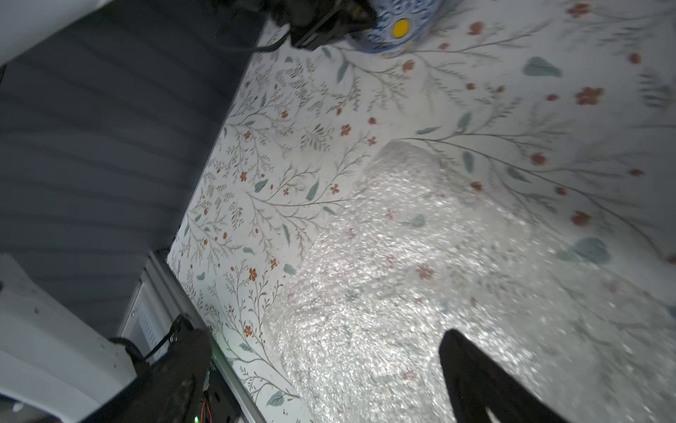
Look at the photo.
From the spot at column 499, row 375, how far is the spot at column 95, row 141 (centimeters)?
59.1 cm.
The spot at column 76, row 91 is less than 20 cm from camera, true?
No.
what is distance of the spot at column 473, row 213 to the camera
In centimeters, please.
23.6 cm.
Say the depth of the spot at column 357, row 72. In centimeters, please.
34.4 cm.
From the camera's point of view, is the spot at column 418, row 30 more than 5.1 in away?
Yes.
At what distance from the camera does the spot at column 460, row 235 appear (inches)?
9.3 in.
